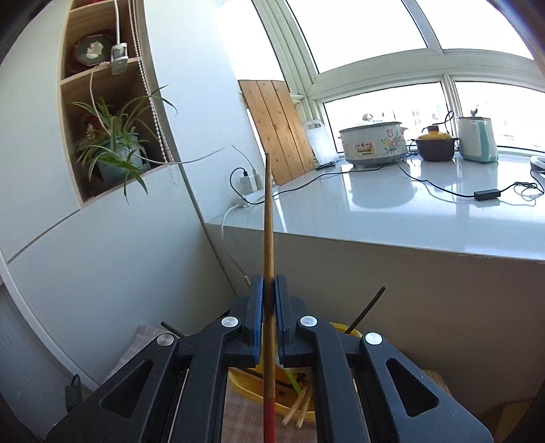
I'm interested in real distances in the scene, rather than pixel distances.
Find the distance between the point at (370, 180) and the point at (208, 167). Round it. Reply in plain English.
I'd say 47 cm.
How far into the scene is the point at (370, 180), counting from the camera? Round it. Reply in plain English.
It's 52 cm away.
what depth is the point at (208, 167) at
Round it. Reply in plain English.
Depth: 60 cm.
